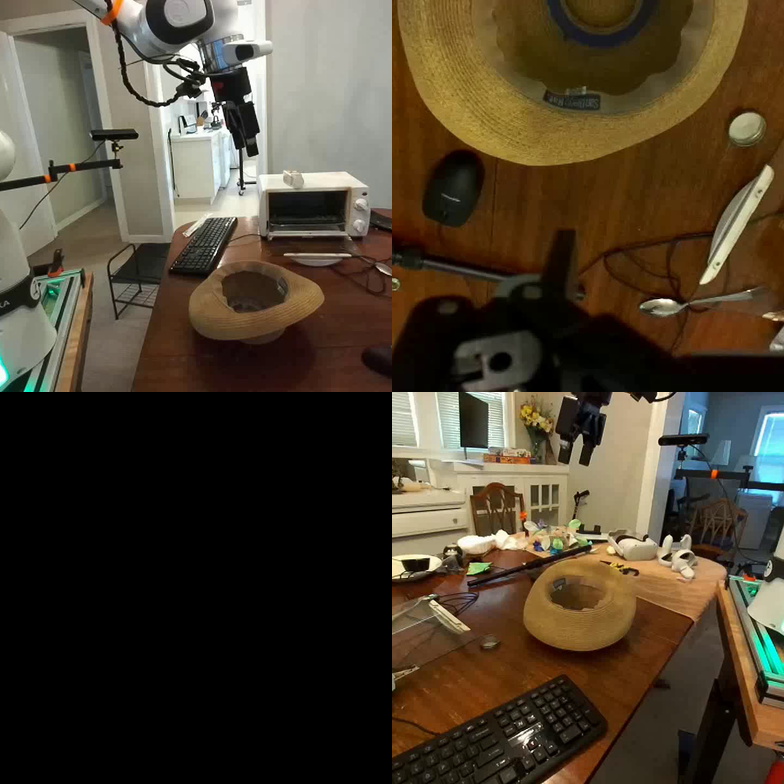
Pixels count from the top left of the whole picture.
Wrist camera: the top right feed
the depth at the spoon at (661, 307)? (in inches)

about 27.8 inches

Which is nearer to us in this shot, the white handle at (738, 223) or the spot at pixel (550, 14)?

the spot at pixel (550, 14)

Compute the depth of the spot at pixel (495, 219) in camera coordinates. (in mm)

about 623 millimetres

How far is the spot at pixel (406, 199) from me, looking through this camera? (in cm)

about 60.8 centimetres

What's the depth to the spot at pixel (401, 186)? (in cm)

about 59.7 centimetres

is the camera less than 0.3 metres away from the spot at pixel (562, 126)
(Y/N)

N

